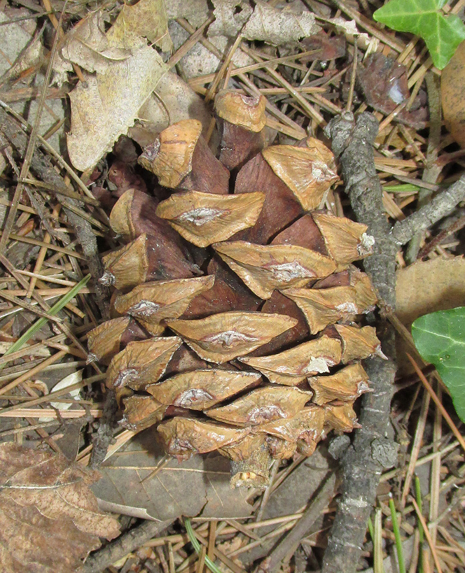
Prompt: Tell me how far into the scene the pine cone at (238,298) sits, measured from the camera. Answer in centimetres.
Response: That's 13.8 centimetres.

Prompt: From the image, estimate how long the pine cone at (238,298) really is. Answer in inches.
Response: Estimated 3.0 inches.

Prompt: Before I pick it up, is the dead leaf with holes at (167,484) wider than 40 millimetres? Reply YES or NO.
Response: NO

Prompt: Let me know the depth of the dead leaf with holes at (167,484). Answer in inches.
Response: I'd estimate 6.6 inches.

